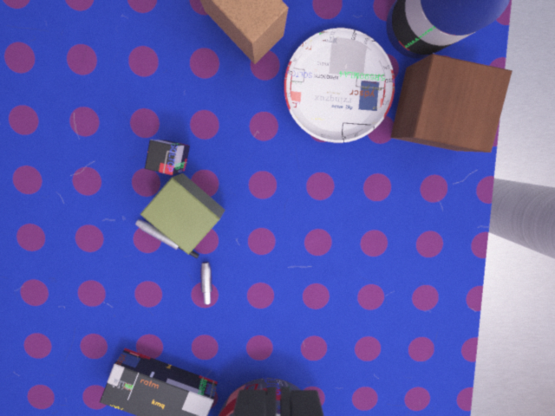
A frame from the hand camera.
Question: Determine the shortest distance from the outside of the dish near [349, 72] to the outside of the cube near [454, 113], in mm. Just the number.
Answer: 9

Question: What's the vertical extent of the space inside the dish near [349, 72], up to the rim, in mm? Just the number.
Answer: 11

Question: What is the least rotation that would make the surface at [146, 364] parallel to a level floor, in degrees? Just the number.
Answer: 90

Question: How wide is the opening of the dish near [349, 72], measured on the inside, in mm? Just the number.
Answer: 79

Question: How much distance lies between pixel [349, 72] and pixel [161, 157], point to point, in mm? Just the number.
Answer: 155

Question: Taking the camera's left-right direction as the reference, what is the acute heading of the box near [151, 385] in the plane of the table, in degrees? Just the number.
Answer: 23

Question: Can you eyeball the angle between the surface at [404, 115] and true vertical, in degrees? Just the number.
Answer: 0

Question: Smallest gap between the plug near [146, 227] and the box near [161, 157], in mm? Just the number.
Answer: 47

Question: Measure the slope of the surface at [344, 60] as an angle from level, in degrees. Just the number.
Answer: 0

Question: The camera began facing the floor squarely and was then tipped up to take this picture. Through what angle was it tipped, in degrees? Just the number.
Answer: 9

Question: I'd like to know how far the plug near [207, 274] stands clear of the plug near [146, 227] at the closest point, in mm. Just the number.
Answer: 5

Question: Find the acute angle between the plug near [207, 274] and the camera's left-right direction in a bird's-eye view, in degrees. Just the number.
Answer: 89

